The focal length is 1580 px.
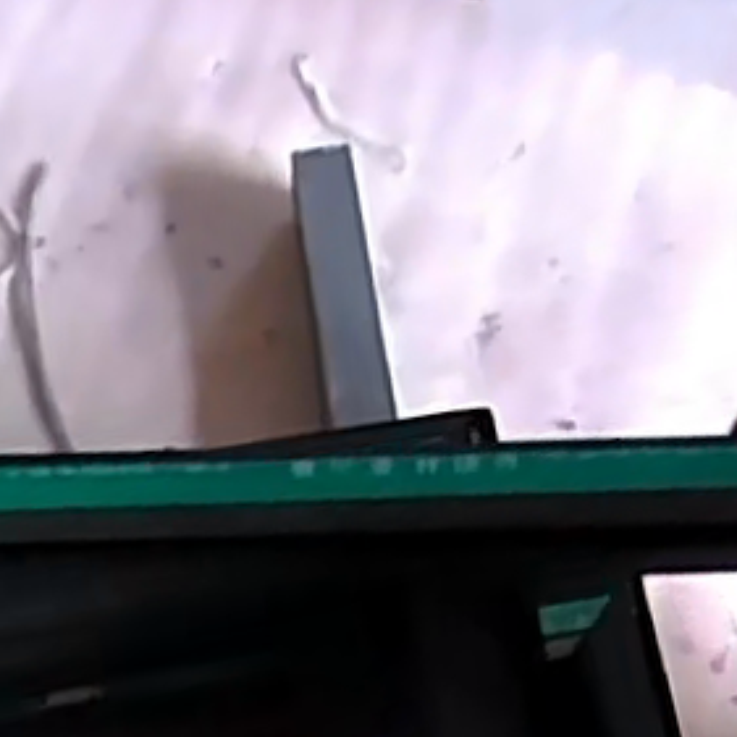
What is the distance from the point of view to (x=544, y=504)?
2.355 ft

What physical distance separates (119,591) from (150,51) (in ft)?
3.163

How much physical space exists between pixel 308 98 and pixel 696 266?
0.430 meters

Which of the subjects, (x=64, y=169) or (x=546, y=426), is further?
(x=64, y=169)

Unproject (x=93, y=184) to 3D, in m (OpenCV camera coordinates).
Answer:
(-0.272, -0.182, 1.577)

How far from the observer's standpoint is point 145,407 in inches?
57.22

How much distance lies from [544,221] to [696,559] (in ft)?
2.683

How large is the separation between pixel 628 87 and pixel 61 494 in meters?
1.045

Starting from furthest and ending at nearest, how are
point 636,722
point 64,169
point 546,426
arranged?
1. point 64,169
2. point 546,426
3. point 636,722

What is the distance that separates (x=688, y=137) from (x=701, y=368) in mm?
273

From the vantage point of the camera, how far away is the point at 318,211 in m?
1.416

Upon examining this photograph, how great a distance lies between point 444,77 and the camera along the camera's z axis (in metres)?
1.629

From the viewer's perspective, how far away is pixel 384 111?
5.277 ft

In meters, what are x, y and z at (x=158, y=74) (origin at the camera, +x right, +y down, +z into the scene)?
(-0.215, -0.302, 1.634)

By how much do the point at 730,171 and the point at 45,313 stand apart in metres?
0.686

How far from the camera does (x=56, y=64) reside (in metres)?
1.641

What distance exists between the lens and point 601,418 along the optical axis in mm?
1421

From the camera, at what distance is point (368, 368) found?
1353 millimetres

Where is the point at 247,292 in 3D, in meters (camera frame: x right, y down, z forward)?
(-0.115, -0.073, 1.519)

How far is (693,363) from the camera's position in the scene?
1458 mm

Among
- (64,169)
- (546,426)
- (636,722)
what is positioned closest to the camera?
(636,722)
